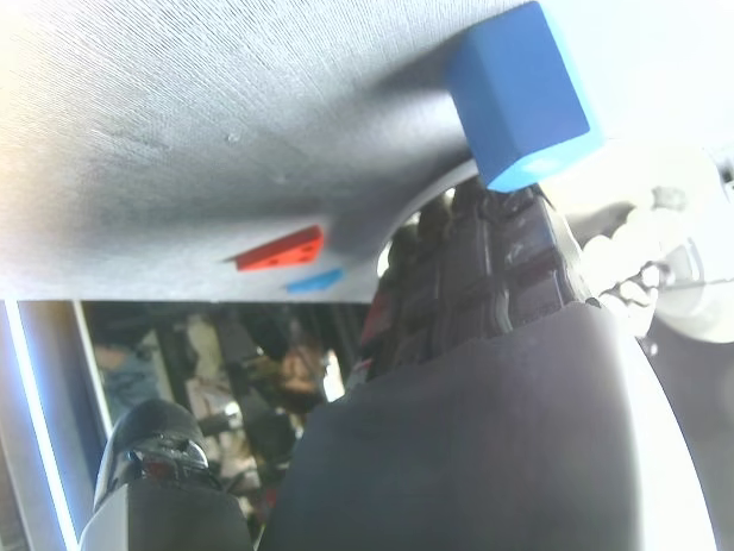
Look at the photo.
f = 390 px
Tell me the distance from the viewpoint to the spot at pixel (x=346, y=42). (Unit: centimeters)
The camera is 9.1 cm from the spot at pixel (x=346, y=42).
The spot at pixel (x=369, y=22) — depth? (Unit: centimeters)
I'd say 8.7 cm.
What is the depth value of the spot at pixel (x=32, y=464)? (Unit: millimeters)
Maybe 370 mm.
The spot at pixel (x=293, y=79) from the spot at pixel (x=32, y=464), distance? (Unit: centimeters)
Somewhere around 46.4 cm.
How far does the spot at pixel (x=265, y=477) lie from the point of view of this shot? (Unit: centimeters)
Around 210.2 cm.
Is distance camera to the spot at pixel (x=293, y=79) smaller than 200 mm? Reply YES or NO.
YES
